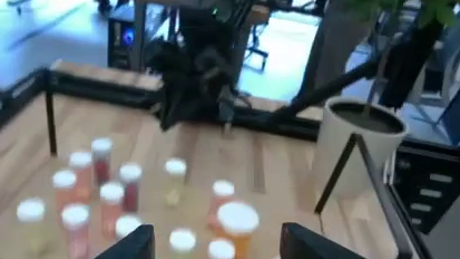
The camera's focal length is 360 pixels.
the white cap seen at (238, 218)_width (cm): 4.4
the small red-filled bottle seen at (111, 189) camera depth (cm): 39.7
est. distance the white pot seen at (338, 128) to the white cap seen at (238, 218) (cm): 28.2
the white pot vs the white cap seen at (238, 218) nearer camera: white cap
